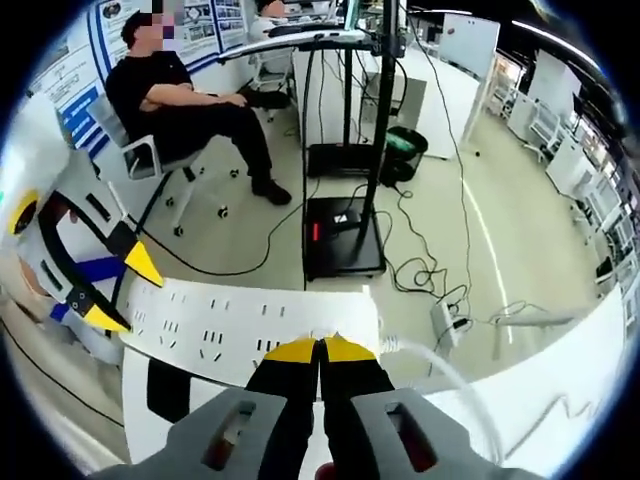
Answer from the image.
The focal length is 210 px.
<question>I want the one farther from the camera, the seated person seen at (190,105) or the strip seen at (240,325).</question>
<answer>the seated person</answer>
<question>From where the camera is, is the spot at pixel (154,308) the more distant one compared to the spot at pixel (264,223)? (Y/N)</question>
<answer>N</answer>
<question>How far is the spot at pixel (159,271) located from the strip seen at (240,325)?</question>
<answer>126.3 centimeters</answer>
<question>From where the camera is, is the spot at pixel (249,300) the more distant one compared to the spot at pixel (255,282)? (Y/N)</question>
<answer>N</answer>
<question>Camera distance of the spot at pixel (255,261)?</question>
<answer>101.2 centimeters</answer>
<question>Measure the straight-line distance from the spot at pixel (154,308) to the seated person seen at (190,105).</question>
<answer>86.4 centimeters</answer>
